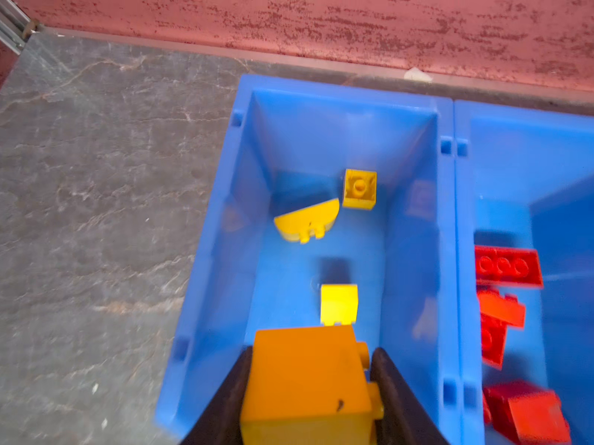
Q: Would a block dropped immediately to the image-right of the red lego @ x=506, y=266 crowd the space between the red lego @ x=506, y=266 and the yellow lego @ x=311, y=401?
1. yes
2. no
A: 2
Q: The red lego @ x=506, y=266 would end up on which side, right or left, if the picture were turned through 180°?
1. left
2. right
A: 1
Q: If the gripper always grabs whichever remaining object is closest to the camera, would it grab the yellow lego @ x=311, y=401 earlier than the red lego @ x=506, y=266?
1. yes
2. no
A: 1
